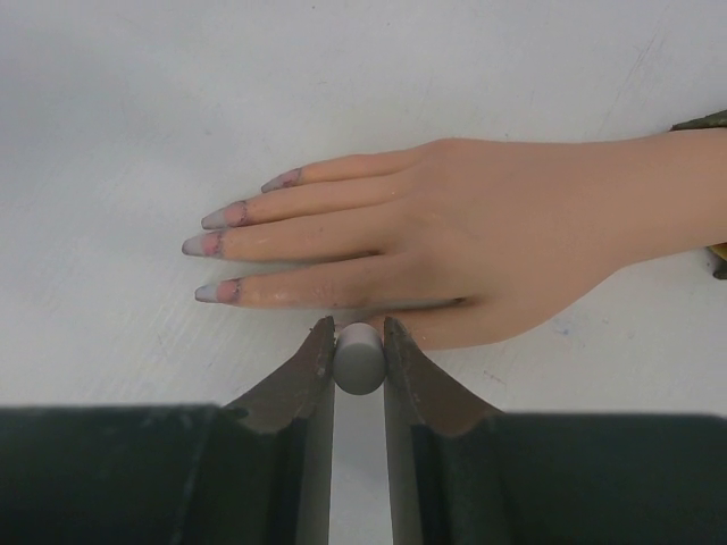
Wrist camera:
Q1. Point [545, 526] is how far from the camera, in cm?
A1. 3.0cm

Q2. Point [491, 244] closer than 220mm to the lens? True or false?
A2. True

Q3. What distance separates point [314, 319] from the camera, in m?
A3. 0.190m

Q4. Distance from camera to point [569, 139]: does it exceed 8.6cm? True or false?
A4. True

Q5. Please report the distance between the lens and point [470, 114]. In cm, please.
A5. 20.8cm

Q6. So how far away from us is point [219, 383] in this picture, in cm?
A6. 18.5cm

